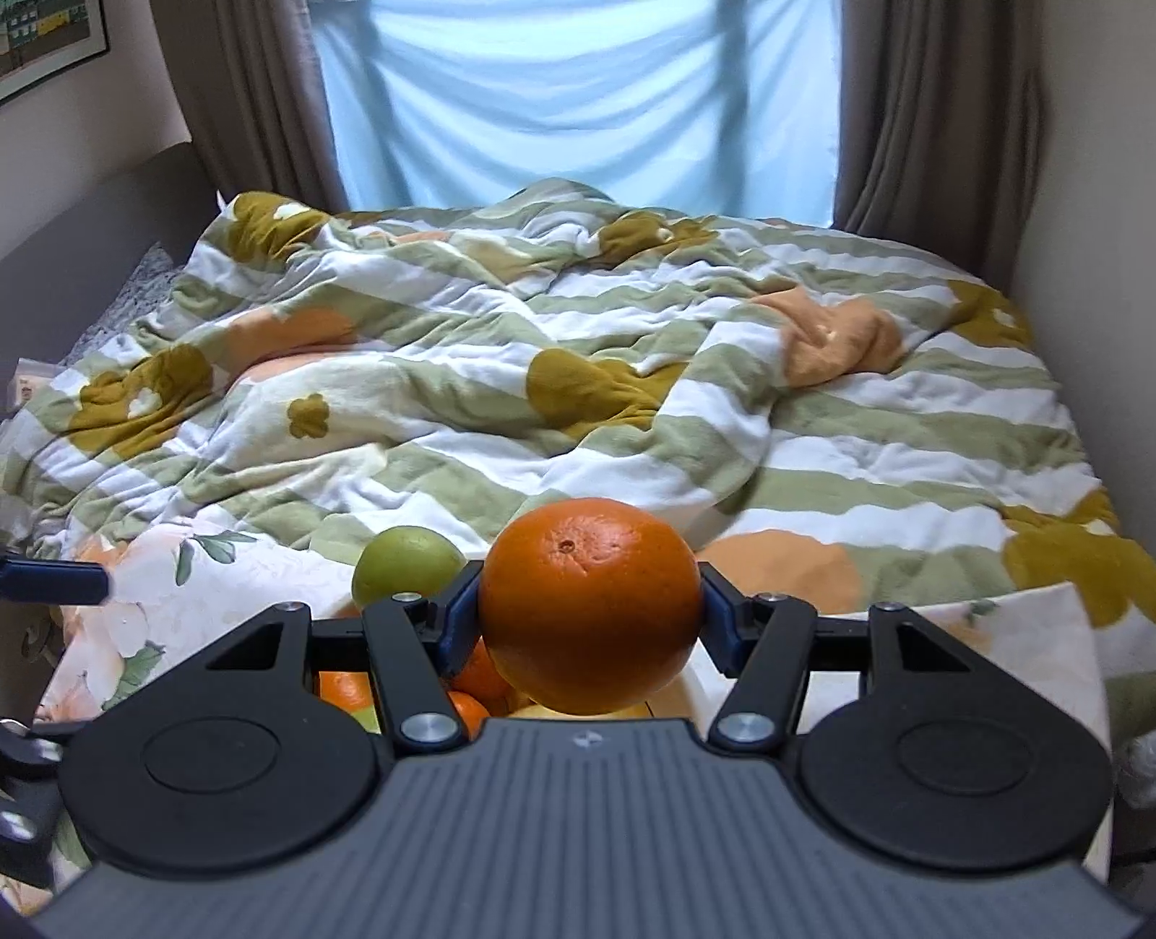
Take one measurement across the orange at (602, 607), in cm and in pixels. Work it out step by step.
Real span ≈ 4.9 cm
Edge pixels: (478, 607), (702, 607)
Span in pixels = 702 - 478 = 224 px
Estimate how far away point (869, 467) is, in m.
0.548
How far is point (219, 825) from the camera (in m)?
0.033
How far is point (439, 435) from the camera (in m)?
0.622
